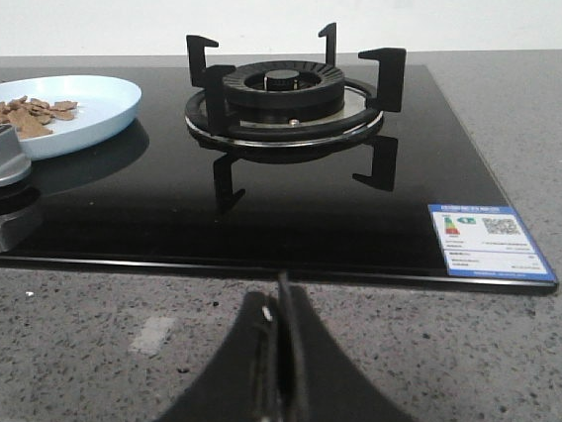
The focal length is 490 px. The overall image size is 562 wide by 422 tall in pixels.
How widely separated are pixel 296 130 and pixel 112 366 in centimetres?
22.6

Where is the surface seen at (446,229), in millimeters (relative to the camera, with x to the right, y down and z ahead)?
(88, 10, 264)

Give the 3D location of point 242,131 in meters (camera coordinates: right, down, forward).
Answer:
(-0.029, -0.061, 0.372)

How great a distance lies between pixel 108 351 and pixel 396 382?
11.5 centimetres

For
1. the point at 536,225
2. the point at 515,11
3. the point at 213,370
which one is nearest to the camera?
the point at 213,370

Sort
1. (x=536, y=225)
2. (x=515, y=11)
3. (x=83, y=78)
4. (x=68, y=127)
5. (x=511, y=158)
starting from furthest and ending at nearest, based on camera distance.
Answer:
(x=515, y=11)
(x=83, y=78)
(x=68, y=127)
(x=511, y=158)
(x=536, y=225)

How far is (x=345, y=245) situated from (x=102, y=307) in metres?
0.123

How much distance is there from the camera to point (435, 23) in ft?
2.151

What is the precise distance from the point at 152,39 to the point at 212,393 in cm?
70.5

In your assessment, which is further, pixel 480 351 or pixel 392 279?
pixel 392 279

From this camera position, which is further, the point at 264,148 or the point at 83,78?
the point at 83,78

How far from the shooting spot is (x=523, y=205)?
0.298m

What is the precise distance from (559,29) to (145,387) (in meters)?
0.691

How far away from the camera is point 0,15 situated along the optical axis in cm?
69.7

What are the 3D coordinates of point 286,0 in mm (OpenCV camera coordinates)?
(7, -286, 656)

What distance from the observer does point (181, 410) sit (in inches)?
2.67

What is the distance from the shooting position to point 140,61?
670 millimetres

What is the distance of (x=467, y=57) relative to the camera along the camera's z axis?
2.062 feet

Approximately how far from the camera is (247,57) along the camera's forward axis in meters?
0.677

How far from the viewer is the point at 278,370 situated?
0.091 metres

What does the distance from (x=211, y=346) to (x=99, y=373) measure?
44 millimetres

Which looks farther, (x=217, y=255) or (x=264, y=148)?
(x=264, y=148)

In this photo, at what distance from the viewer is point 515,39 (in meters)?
0.658
